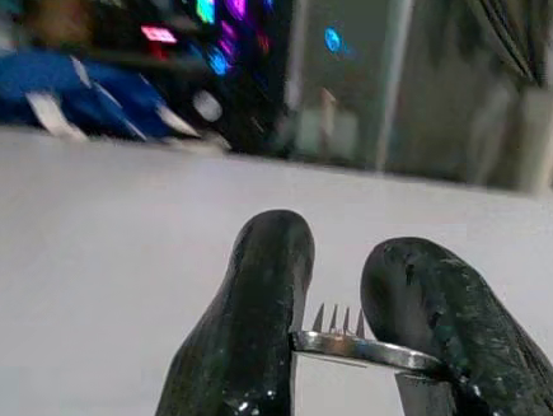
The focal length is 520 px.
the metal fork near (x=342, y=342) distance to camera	7 cm.
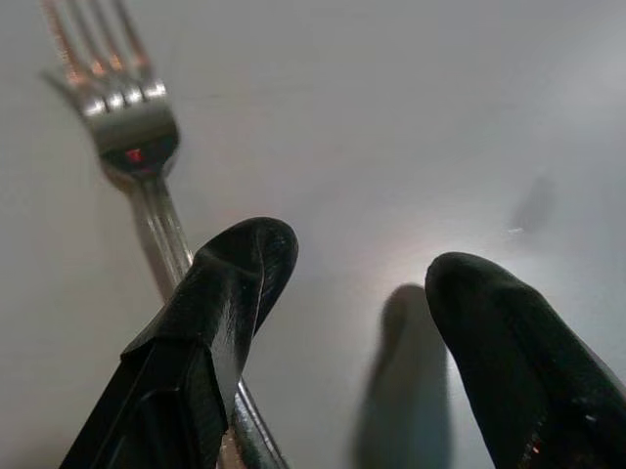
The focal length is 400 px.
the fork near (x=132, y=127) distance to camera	11 cm.
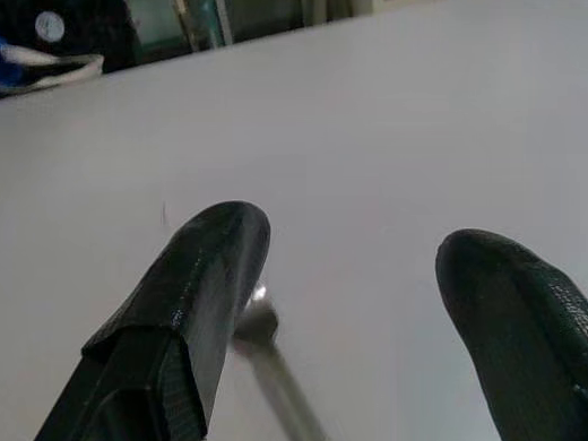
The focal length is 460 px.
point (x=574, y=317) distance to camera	6 cm.
